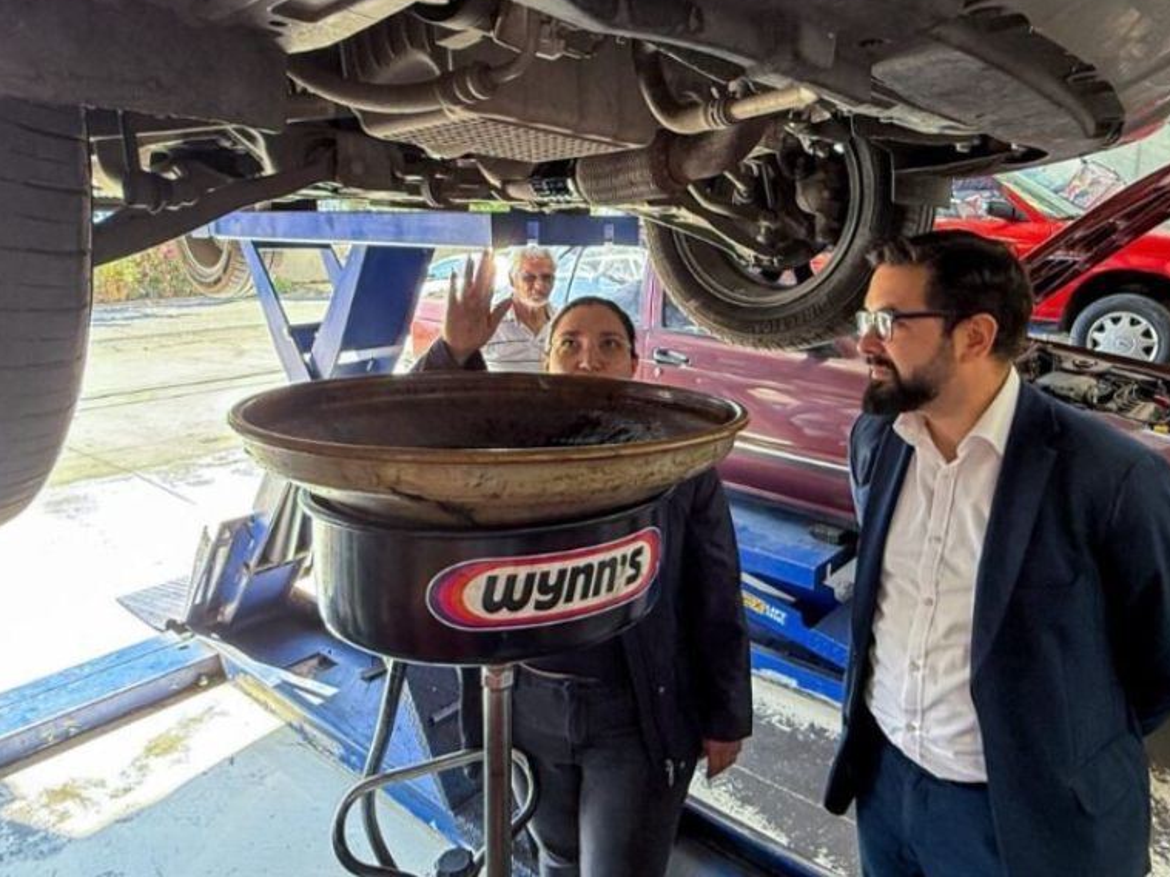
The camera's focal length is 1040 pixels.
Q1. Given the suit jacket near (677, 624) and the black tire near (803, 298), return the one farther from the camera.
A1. The black tire, I'd say.

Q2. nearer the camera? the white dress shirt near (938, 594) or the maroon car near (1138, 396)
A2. It's the white dress shirt.

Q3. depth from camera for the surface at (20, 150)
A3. Roughly 114 centimetres from the viewpoint.

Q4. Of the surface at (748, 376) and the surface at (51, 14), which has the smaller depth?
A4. Should be the surface at (51, 14).

